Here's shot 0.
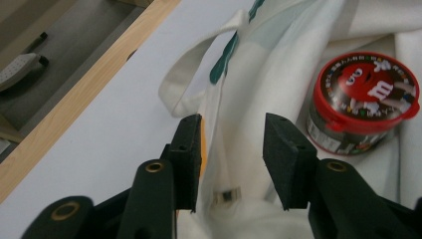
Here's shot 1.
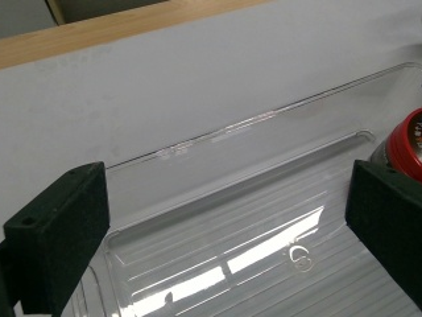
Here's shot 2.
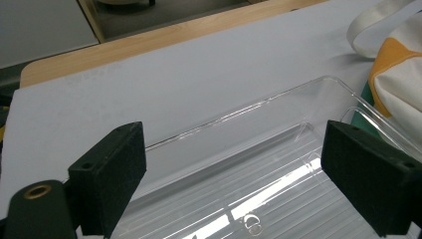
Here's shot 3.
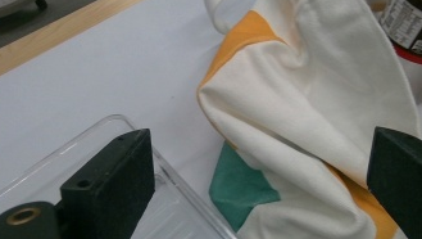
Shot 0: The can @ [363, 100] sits 15.0 cm from the camera.
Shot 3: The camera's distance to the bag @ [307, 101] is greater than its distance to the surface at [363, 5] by 2.3 cm.
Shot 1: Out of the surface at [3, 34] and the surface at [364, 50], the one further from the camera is the surface at [3, 34].
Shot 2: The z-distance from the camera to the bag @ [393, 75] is 21.2 cm.
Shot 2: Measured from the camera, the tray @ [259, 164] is 23.7 cm away.
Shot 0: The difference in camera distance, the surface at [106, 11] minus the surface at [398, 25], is 143.0 cm.
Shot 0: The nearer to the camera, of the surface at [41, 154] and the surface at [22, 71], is the surface at [41, 154].
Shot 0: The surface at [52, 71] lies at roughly 146.7 cm from the camera.
